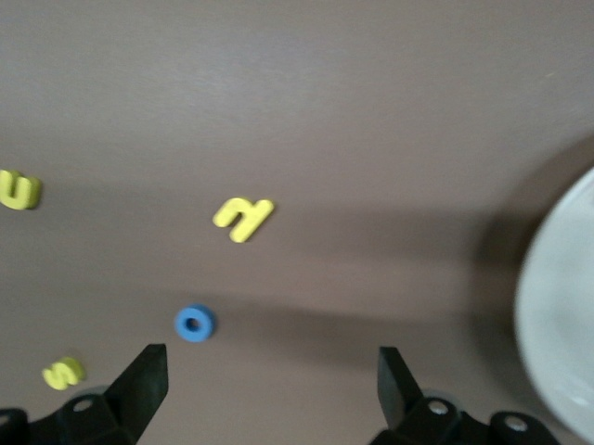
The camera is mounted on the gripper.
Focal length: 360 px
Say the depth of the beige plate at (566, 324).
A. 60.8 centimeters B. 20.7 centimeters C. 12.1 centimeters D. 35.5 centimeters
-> B
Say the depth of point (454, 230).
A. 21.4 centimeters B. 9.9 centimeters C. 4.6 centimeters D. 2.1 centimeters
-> A
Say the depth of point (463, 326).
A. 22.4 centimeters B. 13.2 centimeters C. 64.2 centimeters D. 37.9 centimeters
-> A
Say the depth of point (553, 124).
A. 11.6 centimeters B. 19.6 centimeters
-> B
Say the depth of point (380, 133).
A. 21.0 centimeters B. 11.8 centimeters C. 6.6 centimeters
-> A
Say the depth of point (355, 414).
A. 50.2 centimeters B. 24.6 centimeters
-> B
